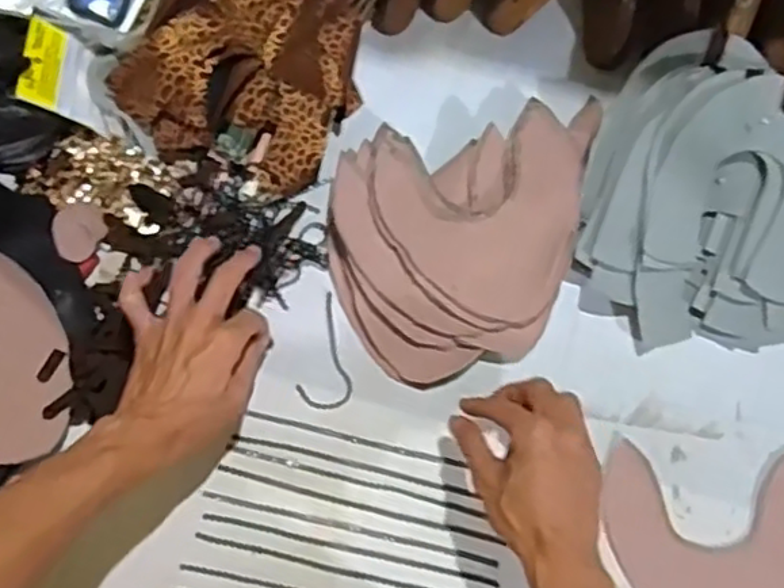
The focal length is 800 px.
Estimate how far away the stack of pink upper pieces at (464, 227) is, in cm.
67.4
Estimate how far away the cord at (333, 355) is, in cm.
67.2
